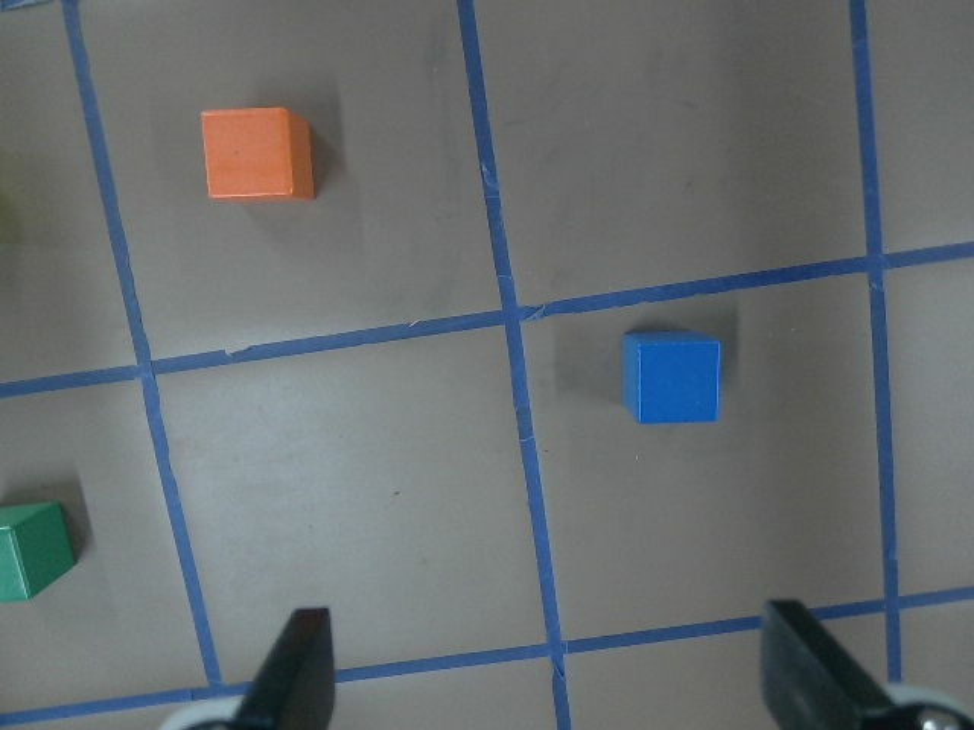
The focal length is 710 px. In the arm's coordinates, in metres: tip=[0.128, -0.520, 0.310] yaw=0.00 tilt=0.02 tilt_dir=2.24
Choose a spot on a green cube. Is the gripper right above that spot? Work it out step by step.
Green cube: at (35, 548)
Spot straight below the gripper: (514, 406)
Offset right in the picture: about -0.313 m
Offset up in the picture: about -0.082 m
Picture right, in the arm's axes = (cos(yaw), sin(yaw)) = (cos(0.00), sin(0.00)) = (1.000, 0.000)
Picture up, in the arm's axes = (-sin(yaw), cos(yaw)) = (0.000, 1.000)
Move = offset right * picture right + offset up * picture up = -0.313 * (1.000, 0.000) + (-0.082) * (0.000, 1.000) = (-0.313, -0.082) m
Target = tip + move = (0.128, -0.520) + (-0.313, -0.082) = (-0.185, -0.602) m
Length of the move = sqrt((-0.313)^2 + (-0.082)^2) = 0.324 m
Lined up (within 0.02 m)? 0.324 >= 0.02, so no
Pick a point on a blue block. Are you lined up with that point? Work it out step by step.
Blue block: at (671, 368)
Spot straight below the gripper: (514, 406)
Offset right in the picture: about 0.092 m
Offset up in the picture: about 0.029 m
Picture right, in the arm's axes = (cos(yaw), sin(yaw)) = (cos(0.00), sin(0.00)) = (1.000, 0.000)
Picture up, in the arm's axes = (-sin(yaw), cos(yaw)) = (0.000, 1.000)
Move = offset right * picture right + offset up * picture up = 0.092 * (1.000, 0.000) + 0.029 * (0.000, 1.000) = (0.092, 0.029) m
Target = tip + move = (0.128, -0.520) + (0.092, 0.029) = (0.220, -0.491) m
Length of the move = sqrt(0.092^2 + 0.029^2) = 0.096 m
Lined up (within 0.02 m)? 0.096 >= 0.02, so no
